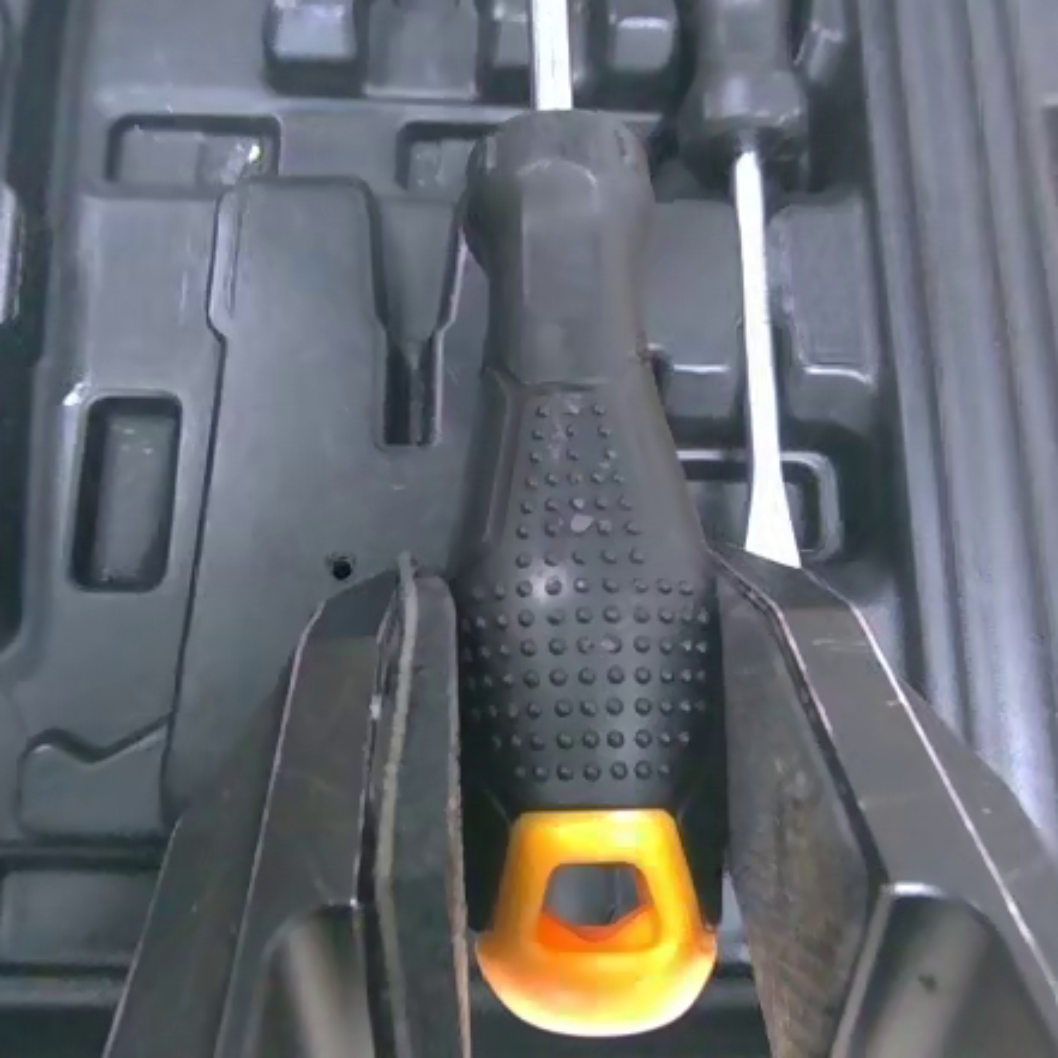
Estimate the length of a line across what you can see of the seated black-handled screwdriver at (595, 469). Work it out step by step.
True span ~ 1.9 cm
Edge pixels: (473, 475), (679, 466)
Span in pixels = sqrt((679 - 473)**2 + (475 - 466)**2) = 206 px
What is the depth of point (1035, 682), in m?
0.122
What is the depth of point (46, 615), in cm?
13.4
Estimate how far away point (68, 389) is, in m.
0.143
